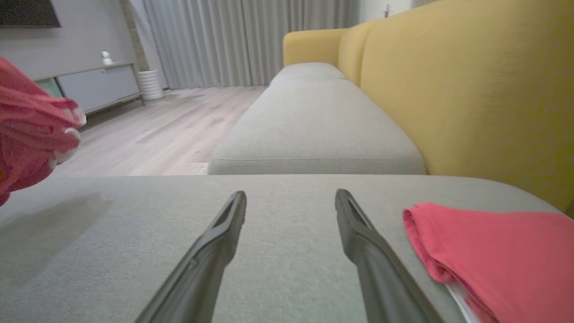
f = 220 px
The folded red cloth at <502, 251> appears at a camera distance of 0.19 meters.
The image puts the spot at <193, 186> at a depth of 0.36 meters.
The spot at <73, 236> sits 0.27 meters from the camera.
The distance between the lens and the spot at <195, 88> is 3.52 meters.
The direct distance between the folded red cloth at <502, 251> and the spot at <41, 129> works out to 0.51 meters.
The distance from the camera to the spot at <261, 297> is 0.19 meters.
